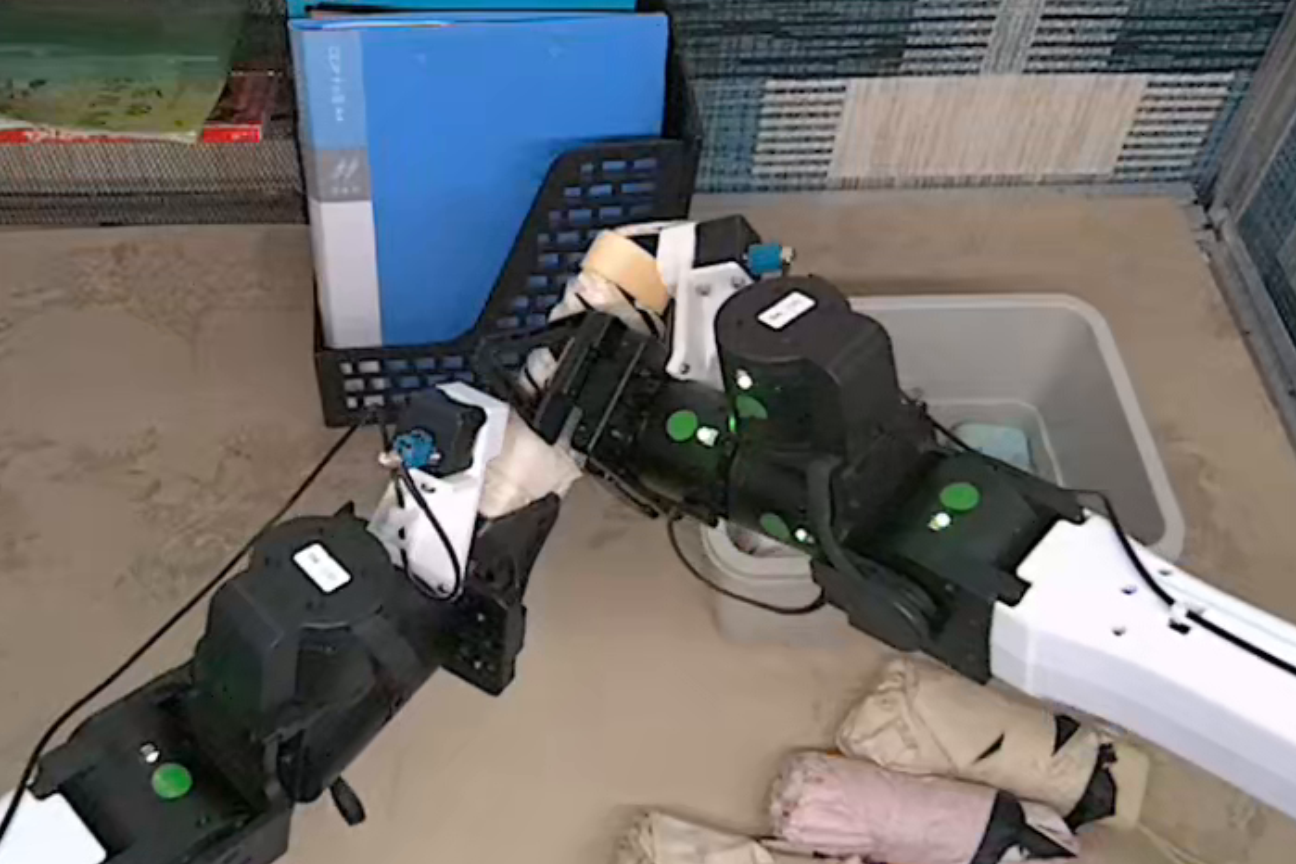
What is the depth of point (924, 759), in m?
0.869
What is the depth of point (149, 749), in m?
0.558
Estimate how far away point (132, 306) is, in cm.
116.7
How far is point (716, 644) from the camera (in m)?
0.950
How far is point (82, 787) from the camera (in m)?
0.549
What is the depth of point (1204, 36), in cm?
115.0
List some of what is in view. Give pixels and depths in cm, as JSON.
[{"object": "pink umbrella black strap", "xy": [1000, 855], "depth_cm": 82.6}, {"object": "red book", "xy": [241, 114], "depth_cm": 103.8}, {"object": "beige umbrella", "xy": [911, 709], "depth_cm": 87.5}, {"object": "blue clip file folder", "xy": [431, 143], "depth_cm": 94.2}]
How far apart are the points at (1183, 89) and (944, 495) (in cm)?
78.2
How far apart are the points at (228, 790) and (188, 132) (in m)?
0.542
